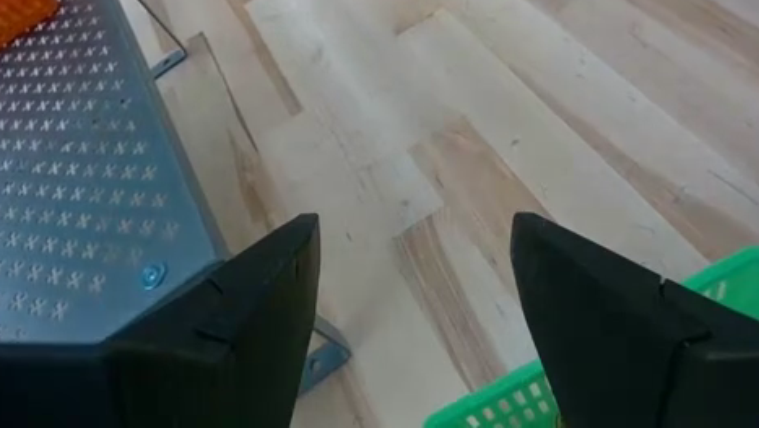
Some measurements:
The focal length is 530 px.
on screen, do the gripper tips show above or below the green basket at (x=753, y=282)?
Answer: Above.
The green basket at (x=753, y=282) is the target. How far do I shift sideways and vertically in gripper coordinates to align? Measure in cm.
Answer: 13.8 cm right, 6.5 cm down.
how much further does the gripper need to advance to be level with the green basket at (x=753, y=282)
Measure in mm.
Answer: 76 mm.
